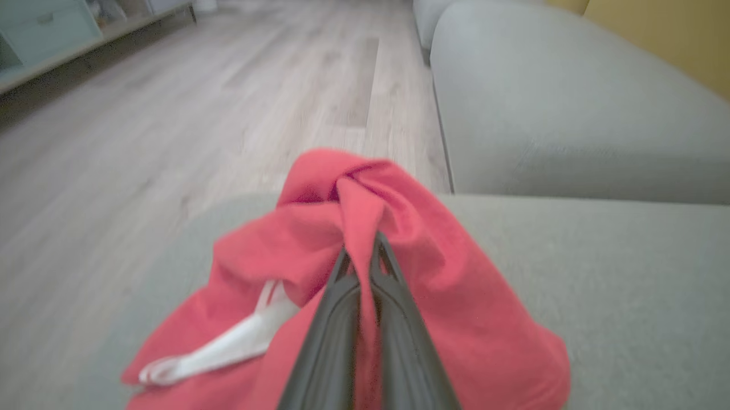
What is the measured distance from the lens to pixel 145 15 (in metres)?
1.683

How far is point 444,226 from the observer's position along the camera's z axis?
135 mm

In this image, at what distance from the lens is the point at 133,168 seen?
0.899 meters

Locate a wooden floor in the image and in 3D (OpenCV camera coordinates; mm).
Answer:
[200,113], at (-688, -434, 1142)

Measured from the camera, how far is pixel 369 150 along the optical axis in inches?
38.22

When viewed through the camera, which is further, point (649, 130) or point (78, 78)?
point (78, 78)

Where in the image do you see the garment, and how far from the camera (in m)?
(457, 296), 0.128 m

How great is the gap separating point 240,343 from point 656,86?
81.7 centimetres

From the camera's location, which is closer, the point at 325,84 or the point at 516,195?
the point at 516,195

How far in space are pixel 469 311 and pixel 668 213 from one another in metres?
0.310

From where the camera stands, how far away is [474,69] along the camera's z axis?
681 millimetres

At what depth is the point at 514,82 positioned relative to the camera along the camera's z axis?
0.554 m

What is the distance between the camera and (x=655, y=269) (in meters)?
0.222

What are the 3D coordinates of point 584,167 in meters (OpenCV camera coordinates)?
(0.347, -0.080, 0.432)

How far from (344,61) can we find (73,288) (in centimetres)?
152.4

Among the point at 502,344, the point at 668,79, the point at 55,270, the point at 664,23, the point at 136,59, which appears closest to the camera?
the point at 502,344

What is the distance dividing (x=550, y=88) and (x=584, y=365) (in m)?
0.525

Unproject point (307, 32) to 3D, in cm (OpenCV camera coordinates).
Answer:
(-41.3, -130.5, 193.3)

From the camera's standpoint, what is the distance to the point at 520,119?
1.573 feet
